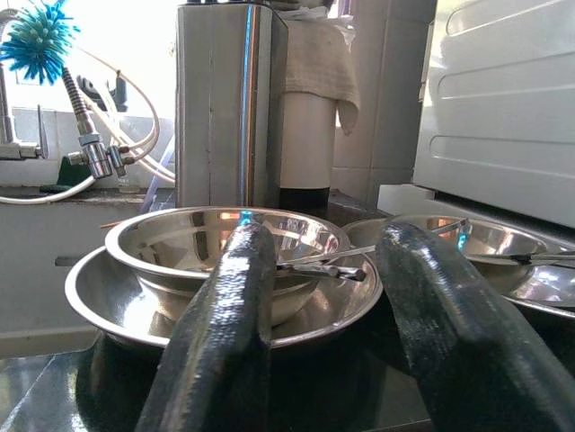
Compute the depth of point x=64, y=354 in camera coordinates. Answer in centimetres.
18.7 centimetres.
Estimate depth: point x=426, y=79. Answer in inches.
22.4 inches.
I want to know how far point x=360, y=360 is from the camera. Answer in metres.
0.199 metres.
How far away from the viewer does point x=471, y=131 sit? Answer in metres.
0.470 metres.
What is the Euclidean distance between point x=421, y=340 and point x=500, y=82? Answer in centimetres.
46.0 centimetres.
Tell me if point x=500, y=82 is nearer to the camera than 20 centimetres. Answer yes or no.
No.
